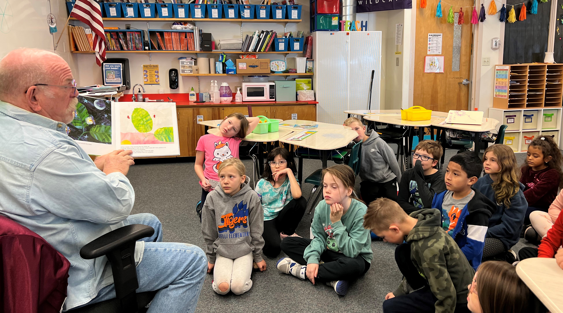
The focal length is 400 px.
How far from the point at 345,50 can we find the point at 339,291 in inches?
176

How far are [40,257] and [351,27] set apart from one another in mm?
5945

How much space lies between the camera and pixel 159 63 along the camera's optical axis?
593 cm

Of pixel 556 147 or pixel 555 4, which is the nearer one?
pixel 556 147

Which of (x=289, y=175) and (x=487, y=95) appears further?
(x=487, y=95)

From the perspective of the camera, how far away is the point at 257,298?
2186 mm

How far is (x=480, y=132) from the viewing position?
3.80 m

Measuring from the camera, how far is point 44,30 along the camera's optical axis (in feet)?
14.9

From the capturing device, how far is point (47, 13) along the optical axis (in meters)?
4.68

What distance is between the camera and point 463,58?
20.8 feet

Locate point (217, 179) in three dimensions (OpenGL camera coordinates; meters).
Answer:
(-0.49, -0.18, -3.06)

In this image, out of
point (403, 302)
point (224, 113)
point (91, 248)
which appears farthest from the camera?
point (224, 113)

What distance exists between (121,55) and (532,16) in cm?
619

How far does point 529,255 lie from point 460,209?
60 centimetres

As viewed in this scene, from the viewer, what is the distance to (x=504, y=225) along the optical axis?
7.77 feet

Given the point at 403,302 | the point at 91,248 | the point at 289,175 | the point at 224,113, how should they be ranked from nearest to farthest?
1. the point at 91,248
2. the point at 403,302
3. the point at 289,175
4. the point at 224,113

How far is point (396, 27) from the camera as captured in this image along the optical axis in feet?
20.6

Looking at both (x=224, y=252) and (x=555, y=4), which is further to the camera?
(x=555, y=4)

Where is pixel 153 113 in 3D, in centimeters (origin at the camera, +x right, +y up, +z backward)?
(-68, 23, -210)

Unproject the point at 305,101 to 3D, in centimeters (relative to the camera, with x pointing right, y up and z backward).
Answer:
(36, 80, -586)

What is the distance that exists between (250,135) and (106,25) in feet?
11.5

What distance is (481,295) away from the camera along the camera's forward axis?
1.24 metres

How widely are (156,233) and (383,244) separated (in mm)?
1724
